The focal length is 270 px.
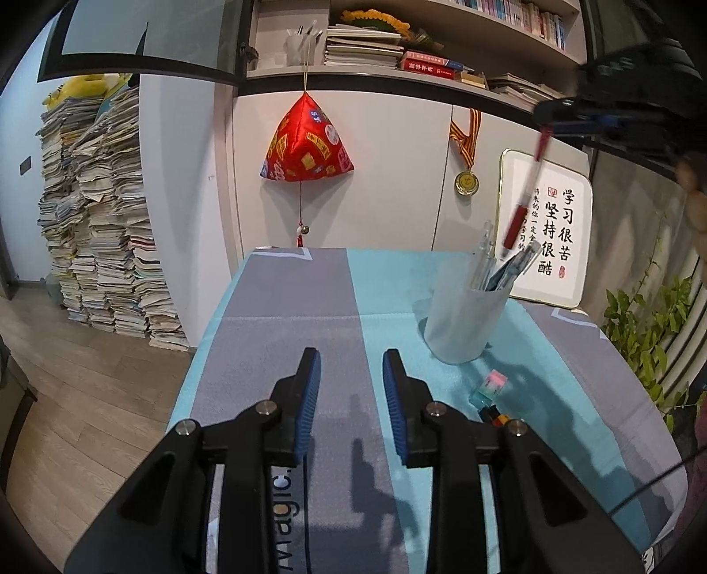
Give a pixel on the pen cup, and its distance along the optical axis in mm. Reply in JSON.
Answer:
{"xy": [464, 322], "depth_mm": 237}

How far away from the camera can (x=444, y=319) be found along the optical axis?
252mm

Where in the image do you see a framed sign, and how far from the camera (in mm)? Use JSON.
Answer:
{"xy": [548, 229], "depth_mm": 349}

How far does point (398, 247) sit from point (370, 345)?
1.547 ft

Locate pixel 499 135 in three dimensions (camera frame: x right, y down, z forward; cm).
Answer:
(37.1, -39.3, 54.2)

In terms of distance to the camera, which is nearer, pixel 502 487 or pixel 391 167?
pixel 502 487

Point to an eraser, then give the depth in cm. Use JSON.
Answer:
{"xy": [488, 388], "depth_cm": 22.5}

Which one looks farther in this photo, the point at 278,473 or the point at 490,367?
the point at 490,367

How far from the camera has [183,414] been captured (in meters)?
0.184

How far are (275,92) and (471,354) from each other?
2.120ft

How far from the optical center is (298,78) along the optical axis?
0.478 meters

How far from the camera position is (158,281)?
74.9 cm

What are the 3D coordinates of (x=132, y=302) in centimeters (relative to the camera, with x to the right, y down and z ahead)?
(-86.4, 5.6, 79.1)

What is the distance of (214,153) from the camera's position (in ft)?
1.604

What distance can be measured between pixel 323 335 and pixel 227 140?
1.763 feet

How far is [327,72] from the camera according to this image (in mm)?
475

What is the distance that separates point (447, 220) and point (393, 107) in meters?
0.324

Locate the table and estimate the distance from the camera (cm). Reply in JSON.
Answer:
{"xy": [287, 336], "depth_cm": 28.6}

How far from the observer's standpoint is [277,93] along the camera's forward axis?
1.567 ft

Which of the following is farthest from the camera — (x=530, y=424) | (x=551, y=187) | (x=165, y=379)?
(x=165, y=379)

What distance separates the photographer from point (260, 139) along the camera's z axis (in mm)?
535
